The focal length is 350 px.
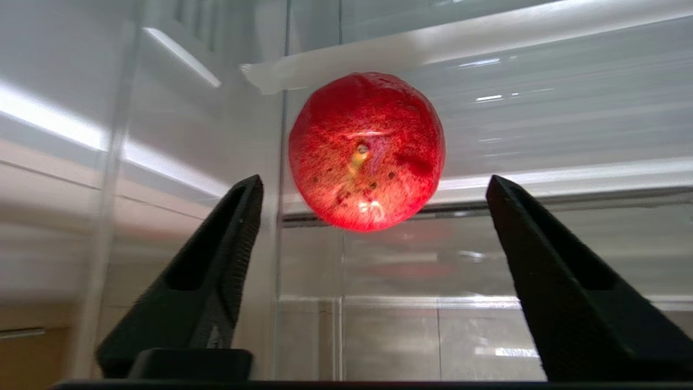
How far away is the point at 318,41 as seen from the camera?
334mm

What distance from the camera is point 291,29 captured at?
0.332 m
